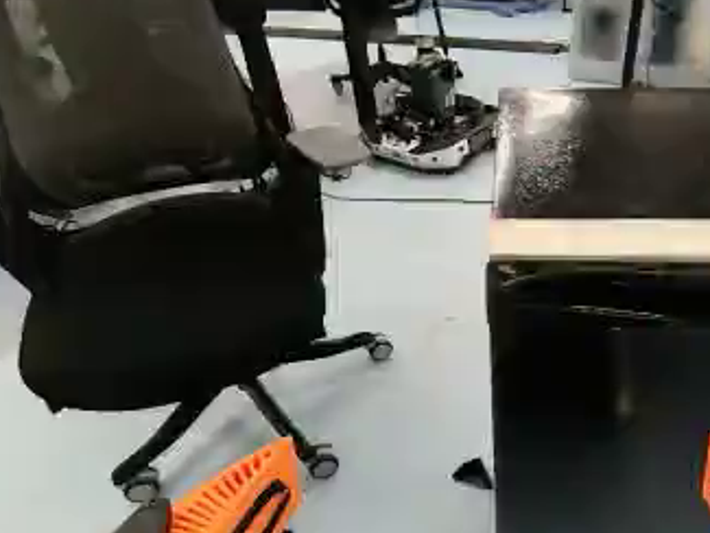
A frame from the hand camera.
<question>At what distance from the camera does pixel (x=673, y=339) appear (cm)?</question>
<answer>30.0 centimetres</answer>
<question>What's the depth of pixel (x=55, y=309) in this frame (cm)?</question>
<answer>97.2 centimetres</answer>
<question>Of pixel (x=149, y=486) and pixel (x=521, y=442), which has the smaller depth?</question>
<answer>pixel (x=521, y=442)</answer>
<question>How far is pixel (x=682, y=5) to pixel (x=138, y=151) (cm)?</question>
<answer>287.1 centimetres</answer>
<question>quick q: pixel (x=261, y=440) farther from cam than pixel (x=682, y=5)? (Y/N)</question>
<answer>N</answer>
